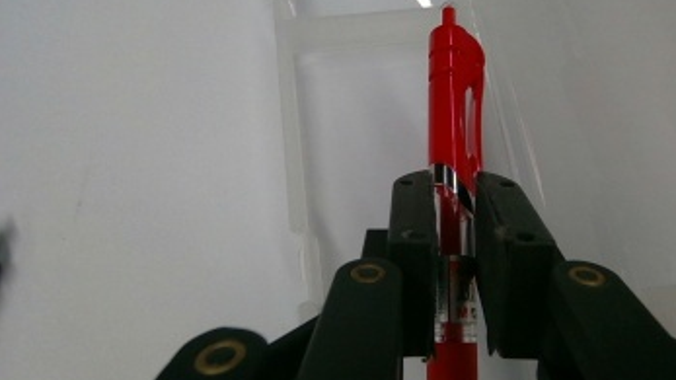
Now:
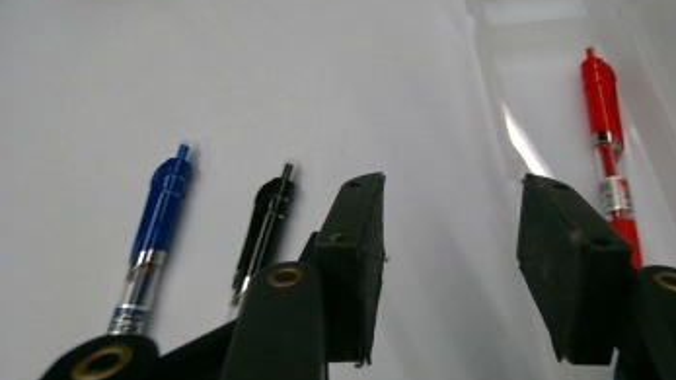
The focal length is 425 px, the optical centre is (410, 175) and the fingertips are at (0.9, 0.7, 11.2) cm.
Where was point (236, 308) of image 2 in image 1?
out of view
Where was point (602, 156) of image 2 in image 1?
[440, 213]
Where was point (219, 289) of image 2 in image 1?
out of view
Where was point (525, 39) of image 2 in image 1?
[353, 32]
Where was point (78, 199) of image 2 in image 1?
out of view
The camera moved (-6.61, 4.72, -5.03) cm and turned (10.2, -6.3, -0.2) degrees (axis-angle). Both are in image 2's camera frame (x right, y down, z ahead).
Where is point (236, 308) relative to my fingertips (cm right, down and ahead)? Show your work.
Same point in image 1: out of view, so can't triangulate
Depth by eye ~ 17.2 cm
Right of the camera = (x - centre x) * depth / focal length = (236 - 410) * 17.2 / 425 = -7.0 cm
Down from the camera = (y - centre y) * depth / focal length = (308 - 175) * 17.2 / 425 = 5.4 cm
From the fingertips = (right, down, depth) - fingertips = (-7.0, 5.4, 17.2) - (0.9, 0.7, 11.2) = (-7.9, 4.7, 6.0) cm
Between the fingers? no
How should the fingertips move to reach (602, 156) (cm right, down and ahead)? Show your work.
Same point in image 1: (440, 213)
Lens distortion: small
Without the rotation = (440, 213) rotated by (-10.2, 6.3, 0.2) degrees = (489, 293)
Disparity in y = 293 - 156 = 137 px
Pixels from centre = 293 - 175 = 118 px
Depth = (focal length * move down - pixels from centre * move ahead) / disparity = (425 * 4.72 - 118 * (-5.03)) / 137 = (2006 - (-593.54)) / 137 = 2599.54 / 137 = 19.0 cm
Right of the camera = (x - centre x) * depth / focal length = (602 - 410) * 19.0 / 425 = 8.6 cm
Down from the camera = (y - centre y) * depth / focal length = (156 - 175) * 19.0 / 425 = -0.8 cm
From the fingertips = (right, down, depth) - fingertips = (8.6, -0.8, 19.0) - (0.9, 0.7, 11.2) = (7.7, -1.5, 7.8) cm
Between the fingers? no
